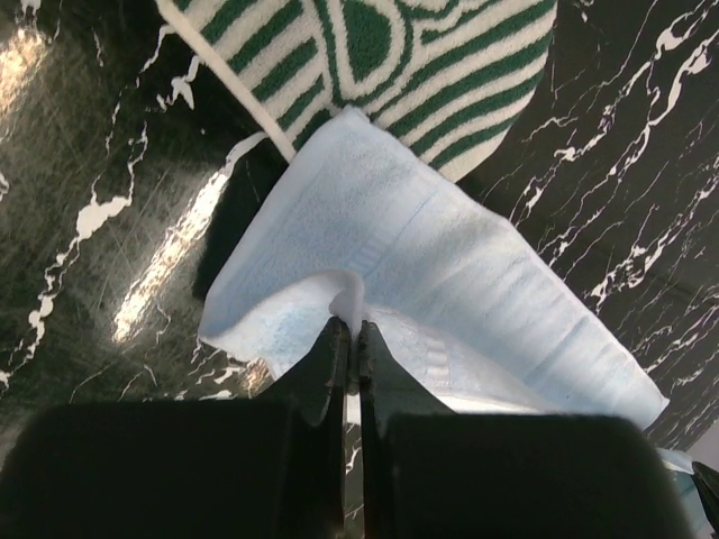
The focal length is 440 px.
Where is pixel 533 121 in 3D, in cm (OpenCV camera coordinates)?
(11.2, -9.9, 28.5)

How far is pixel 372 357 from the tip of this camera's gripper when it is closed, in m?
0.05

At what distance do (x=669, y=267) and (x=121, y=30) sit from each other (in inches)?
19.99

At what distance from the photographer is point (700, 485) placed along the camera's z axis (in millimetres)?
569

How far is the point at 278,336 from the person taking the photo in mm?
256

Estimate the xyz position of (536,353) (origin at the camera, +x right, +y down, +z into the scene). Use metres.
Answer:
(0.166, 0.076, 0.415)

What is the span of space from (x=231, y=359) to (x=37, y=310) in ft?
0.34

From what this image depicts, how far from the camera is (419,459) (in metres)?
0.03

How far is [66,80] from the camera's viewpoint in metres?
0.17

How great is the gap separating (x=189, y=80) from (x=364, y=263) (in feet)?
0.46

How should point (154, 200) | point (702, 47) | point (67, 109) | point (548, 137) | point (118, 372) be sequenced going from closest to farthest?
point (67, 109), point (154, 200), point (118, 372), point (548, 137), point (702, 47)

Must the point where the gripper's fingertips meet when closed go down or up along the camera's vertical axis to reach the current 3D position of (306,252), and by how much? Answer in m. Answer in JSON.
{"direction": "up", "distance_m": 0.032}

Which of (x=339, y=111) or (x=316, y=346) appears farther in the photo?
(x=339, y=111)

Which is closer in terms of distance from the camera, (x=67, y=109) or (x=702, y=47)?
(x=67, y=109)

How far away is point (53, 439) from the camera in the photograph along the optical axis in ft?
0.10

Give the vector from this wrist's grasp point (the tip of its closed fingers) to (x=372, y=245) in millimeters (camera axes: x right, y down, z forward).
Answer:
(9, -37, 120)

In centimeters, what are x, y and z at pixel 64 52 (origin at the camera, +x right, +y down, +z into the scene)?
(-11.6, -8.7, 16.9)

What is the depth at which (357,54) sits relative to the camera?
0.690 ft

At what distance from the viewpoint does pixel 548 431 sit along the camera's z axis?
0.106 ft

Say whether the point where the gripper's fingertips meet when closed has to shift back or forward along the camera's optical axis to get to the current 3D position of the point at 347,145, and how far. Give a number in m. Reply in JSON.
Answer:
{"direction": "forward", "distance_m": 0.077}

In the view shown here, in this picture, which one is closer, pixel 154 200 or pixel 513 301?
pixel 154 200

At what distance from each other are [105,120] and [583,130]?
0.30 metres

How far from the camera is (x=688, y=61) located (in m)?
0.32

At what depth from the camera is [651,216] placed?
0.39 metres

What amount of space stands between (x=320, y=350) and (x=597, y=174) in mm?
313

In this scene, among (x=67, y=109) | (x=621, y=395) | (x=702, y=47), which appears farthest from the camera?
(x=621, y=395)

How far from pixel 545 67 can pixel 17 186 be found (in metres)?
0.29
